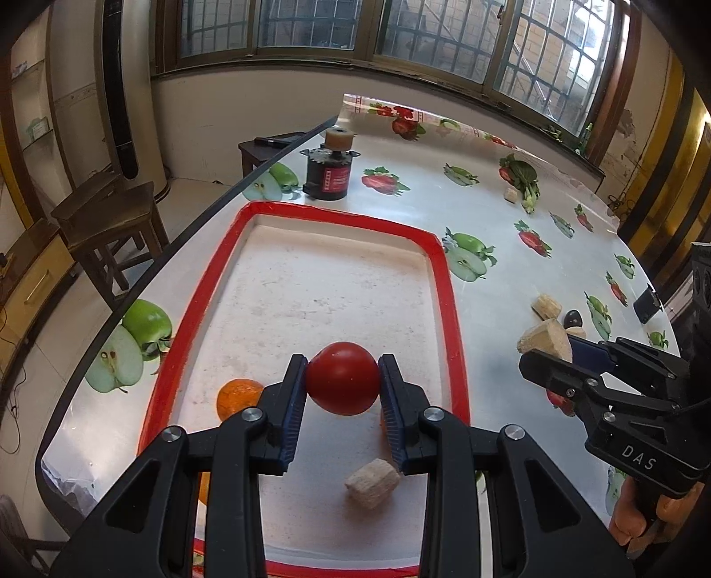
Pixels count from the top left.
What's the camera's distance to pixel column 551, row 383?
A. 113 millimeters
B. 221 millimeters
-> A
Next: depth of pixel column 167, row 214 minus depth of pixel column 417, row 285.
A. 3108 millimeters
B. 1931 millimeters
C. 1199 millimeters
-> C
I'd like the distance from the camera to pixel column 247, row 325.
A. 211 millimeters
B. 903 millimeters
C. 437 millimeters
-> A
